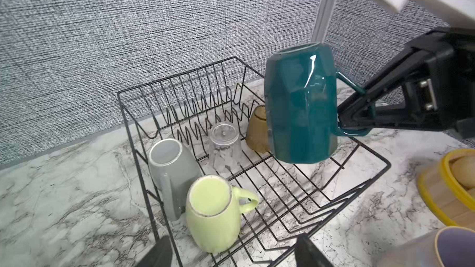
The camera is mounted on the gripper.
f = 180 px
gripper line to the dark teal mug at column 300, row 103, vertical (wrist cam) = 1.8 in up
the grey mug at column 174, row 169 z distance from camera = 10.5 in
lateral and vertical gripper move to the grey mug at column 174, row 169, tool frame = 3.3 in to the left / 2.5 in down
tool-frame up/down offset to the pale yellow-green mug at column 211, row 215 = 3.0 in down
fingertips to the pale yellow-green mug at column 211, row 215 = 4.7 in
